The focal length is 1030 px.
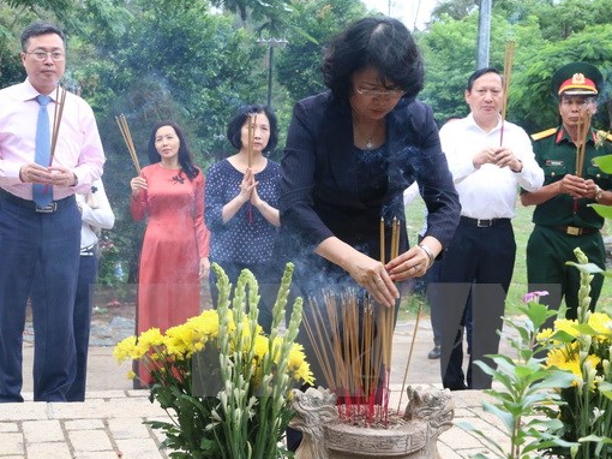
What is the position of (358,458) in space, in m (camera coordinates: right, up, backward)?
(0.13, -0.55, -2.48)

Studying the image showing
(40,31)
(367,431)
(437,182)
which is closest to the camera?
(367,431)

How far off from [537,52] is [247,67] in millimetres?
2582

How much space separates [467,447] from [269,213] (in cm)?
160

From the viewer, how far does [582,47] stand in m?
7.67

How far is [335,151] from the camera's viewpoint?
2.86m

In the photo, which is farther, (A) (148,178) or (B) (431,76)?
(B) (431,76)

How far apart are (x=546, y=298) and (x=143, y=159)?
101 inches

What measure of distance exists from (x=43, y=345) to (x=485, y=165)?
231 cm

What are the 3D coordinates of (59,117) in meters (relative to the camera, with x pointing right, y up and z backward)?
(-1.08, 0.49, -4.55)

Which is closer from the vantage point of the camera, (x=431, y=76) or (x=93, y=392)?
(x=93, y=392)

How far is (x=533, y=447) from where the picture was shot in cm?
181

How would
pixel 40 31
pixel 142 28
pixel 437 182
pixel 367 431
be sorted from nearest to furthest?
1. pixel 367 431
2. pixel 437 182
3. pixel 40 31
4. pixel 142 28

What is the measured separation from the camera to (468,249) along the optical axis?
509 cm

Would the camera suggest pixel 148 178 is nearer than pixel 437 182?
No

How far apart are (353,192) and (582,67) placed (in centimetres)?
275

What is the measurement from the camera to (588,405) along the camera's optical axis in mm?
2554

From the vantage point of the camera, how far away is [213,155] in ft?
20.9

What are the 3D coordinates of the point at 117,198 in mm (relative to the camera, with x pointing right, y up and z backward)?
(-1173, 190, -6410)

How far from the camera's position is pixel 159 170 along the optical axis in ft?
17.7

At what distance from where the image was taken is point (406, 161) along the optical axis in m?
2.90

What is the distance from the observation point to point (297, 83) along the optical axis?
20.7ft

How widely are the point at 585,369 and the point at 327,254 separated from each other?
2.38 feet
